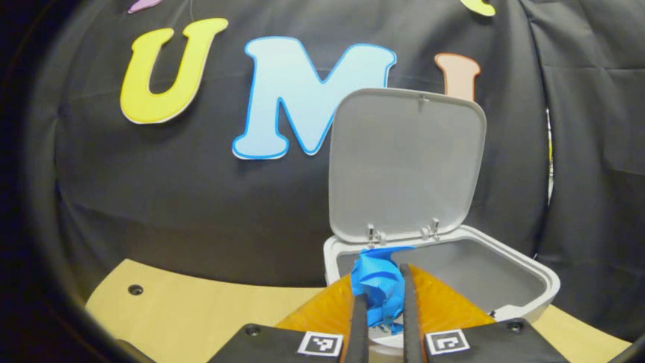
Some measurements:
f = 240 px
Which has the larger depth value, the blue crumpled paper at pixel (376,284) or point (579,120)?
Point (579,120) is further away.
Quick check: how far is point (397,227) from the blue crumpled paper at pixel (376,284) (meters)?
Roughly 0.202 meters.
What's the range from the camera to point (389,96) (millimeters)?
241 millimeters from the camera.
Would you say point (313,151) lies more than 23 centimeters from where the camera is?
yes
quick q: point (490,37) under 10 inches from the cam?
no
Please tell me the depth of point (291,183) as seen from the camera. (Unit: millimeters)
I'd estimate 519 millimeters.
